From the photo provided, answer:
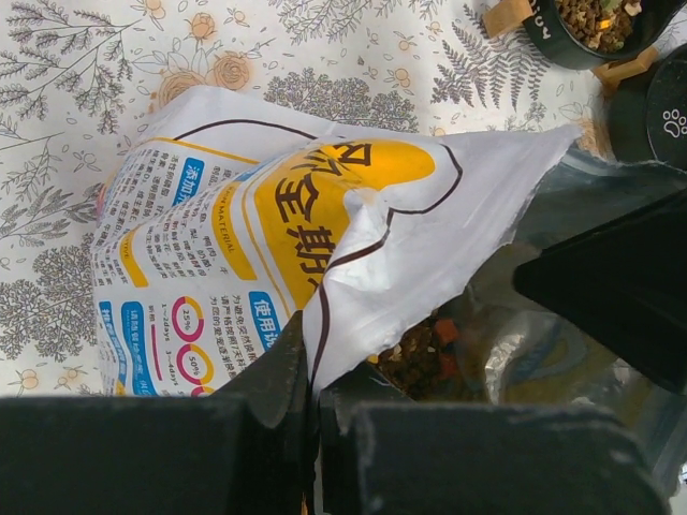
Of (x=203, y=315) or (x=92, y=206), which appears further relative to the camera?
(x=92, y=206)

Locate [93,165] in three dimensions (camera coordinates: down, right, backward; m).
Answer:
(-0.069, -0.187, -0.336)

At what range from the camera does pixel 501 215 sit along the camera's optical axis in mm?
126

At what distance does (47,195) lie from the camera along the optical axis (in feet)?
1.08

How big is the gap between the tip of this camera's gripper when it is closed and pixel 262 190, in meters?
0.05

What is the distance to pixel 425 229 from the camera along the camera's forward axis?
12.7 cm

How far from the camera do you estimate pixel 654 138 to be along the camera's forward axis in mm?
436

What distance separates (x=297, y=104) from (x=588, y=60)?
24.9cm

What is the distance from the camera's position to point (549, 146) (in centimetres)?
13.8

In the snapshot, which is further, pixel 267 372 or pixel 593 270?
pixel 593 270

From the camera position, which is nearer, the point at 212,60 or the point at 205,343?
the point at 205,343

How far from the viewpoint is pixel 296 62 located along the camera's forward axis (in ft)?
1.22

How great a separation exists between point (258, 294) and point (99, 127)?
255 mm

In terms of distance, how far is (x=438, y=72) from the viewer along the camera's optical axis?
40.3cm

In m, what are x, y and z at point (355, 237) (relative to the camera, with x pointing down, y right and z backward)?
(-0.005, 0.003, -0.117)

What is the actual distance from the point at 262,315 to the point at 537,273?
0.407 ft

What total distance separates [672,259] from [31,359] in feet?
1.30

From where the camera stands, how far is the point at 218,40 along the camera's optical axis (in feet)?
1.16

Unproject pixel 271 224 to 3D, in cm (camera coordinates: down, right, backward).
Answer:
(-1.1, -2.4, -15.3)

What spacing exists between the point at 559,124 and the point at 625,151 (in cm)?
6.3

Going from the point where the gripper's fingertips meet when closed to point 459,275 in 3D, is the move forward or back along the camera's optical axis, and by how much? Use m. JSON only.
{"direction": "back", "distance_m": 0.033}

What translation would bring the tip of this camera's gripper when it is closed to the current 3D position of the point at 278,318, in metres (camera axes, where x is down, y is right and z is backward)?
(0.001, -0.013, -0.009)

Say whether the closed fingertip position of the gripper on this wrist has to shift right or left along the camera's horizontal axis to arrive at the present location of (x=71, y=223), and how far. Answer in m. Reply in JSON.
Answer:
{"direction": "left", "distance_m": 0.195}

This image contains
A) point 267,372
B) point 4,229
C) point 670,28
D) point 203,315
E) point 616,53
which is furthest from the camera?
point 670,28

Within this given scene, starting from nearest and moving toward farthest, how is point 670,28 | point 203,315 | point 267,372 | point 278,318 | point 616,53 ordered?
point 267,372, point 278,318, point 203,315, point 616,53, point 670,28

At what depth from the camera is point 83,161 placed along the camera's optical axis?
33.4 cm
